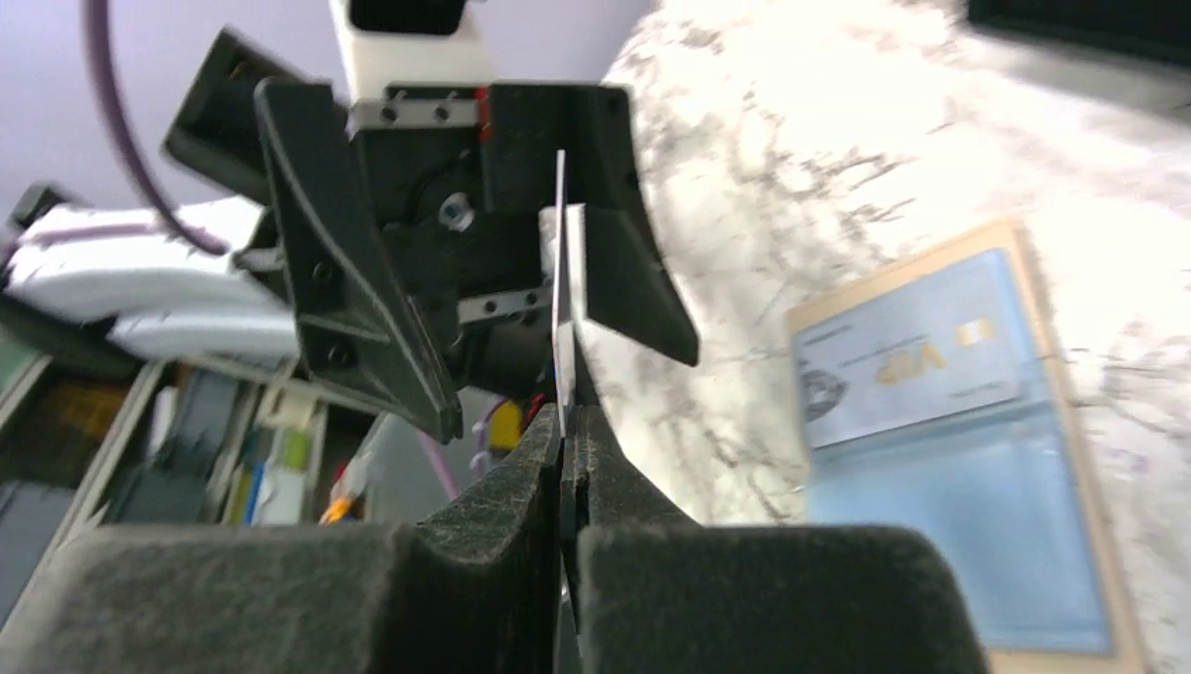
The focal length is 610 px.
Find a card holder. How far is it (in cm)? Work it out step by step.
Position in the image: (961, 476)
Edges: (809, 510), (1066, 448)
Size in the image = sqrt((1066 - 809)^2 + (510 - 448)^2) = 264 px
Actual size: about 9.4 cm
Depth = focal length * actual size / size in the image = 610 * 9.4 / 264 = 21.7 cm
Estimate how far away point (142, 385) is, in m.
2.258
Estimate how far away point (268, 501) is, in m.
2.095
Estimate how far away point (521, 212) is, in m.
0.250
